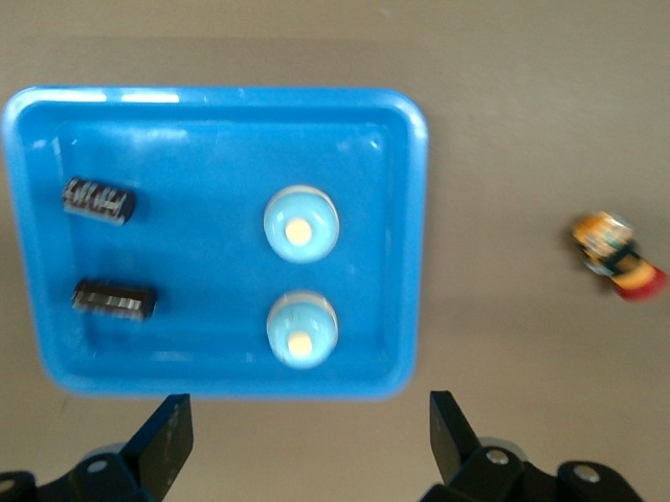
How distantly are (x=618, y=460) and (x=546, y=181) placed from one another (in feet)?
1.028

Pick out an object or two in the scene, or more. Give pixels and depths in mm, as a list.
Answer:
- tray [412, 241]: 337 mm

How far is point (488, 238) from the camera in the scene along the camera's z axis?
0.369m

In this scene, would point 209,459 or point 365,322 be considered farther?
point 209,459

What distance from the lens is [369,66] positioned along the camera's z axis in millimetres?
335

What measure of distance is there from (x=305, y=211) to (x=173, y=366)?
0.667ft

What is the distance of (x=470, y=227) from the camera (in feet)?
1.203

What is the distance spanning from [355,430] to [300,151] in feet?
0.933

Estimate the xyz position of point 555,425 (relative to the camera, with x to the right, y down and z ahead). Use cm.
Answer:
(22.6, 17.9, 41.6)

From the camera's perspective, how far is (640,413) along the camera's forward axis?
1.354 feet

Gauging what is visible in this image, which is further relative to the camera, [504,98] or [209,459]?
[209,459]

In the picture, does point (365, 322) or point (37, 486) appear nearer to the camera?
point (37, 486)

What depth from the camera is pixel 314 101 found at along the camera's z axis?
1.018 feet

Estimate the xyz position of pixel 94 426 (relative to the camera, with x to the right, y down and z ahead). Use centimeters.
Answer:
(-25.2, 18.0, 41.6)

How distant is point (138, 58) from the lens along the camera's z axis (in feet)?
1.094

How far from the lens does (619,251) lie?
339mm

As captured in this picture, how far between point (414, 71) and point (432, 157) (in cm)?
7.3

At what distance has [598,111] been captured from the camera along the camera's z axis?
34.3 cm
